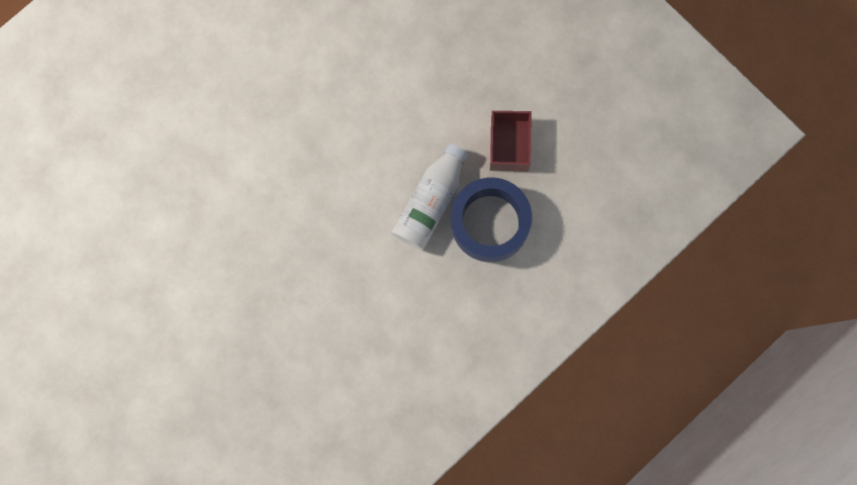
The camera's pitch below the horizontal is 80 degrees.
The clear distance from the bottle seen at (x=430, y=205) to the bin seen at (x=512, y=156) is 1.2 inches.
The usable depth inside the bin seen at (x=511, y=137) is 1.4 inches.
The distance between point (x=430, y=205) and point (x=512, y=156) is 5.6 inches.
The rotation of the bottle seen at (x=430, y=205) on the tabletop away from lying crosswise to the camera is 61 degrees.
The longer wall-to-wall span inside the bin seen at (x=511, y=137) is 2.7 inches.
